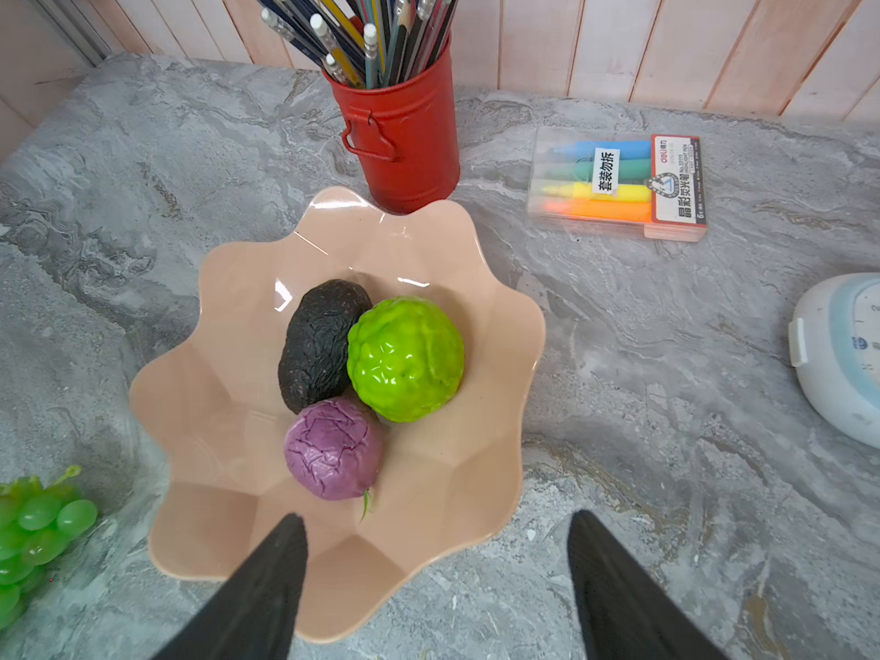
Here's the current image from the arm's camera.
How distant is the small purple ball at pixel <335, 445> from the gripper fingertips (inches)? A rough figure will do.
=> 5 inches.
How much more forward travel do the fingers need to be level with the bumpy green ball at pixel <406, 343> (inches)? A rough figure will do.
=> 5 inches.
Determine whether the highlighter pack is within 25 inches of the end-effector fingertips. (Y/N)
=> Y.
Looking at the image, how far left or right of the fingertips is the fruit bowl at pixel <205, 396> (inches)? A rough figure will do.
=> Left by 6 inches.
